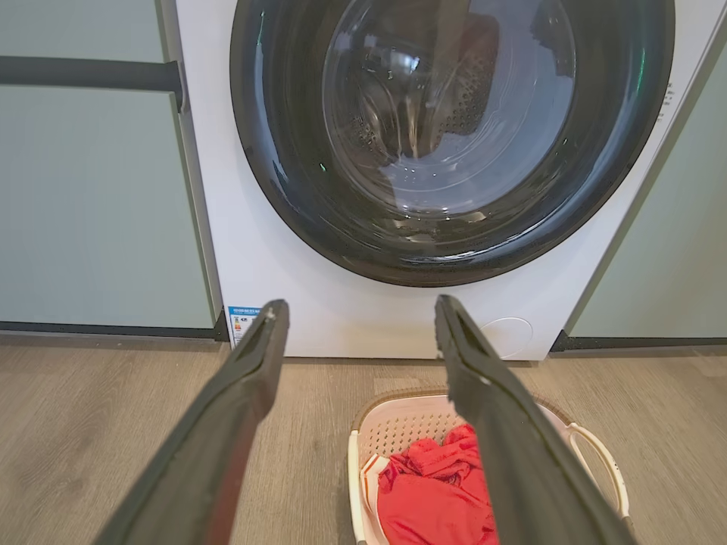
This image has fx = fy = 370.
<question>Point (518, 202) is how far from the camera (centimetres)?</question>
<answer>around 48.5 centimetres</answer>
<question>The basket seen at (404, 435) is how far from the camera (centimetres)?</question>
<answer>around 53.1 centimetres</answer>
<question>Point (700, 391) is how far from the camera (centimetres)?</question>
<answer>around 73.2 centimetres</answer>
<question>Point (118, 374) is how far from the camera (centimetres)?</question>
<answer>around 66.5 centimetres</answer>
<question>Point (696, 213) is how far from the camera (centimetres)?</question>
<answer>around 55.3 centimetres</answer>
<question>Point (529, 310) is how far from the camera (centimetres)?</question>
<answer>around 63.5 centimetres</answer>
